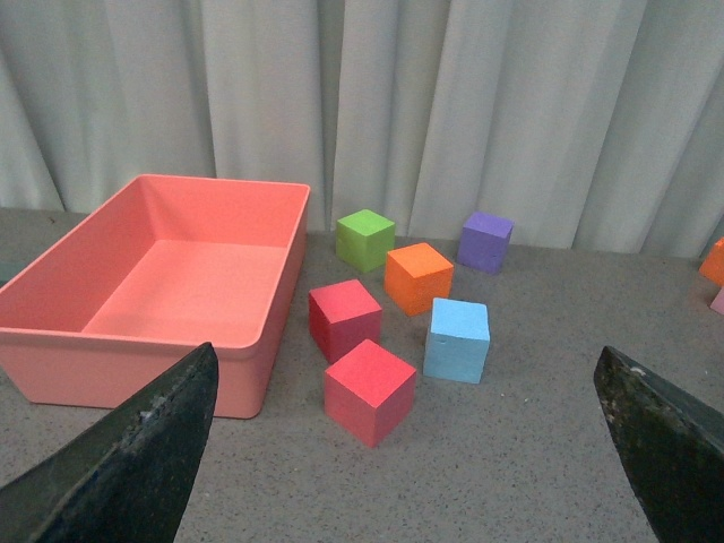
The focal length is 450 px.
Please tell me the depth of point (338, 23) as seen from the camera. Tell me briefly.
Roughly 587 millimetres from the viewpoint.

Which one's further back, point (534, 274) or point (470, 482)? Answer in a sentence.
Point (534, 274) sits farther back.

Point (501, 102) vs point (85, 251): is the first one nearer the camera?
No.

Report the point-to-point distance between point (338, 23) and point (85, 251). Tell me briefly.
Just about 423 millimetres.

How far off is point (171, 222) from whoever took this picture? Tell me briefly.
Approximately 660 millimetres.

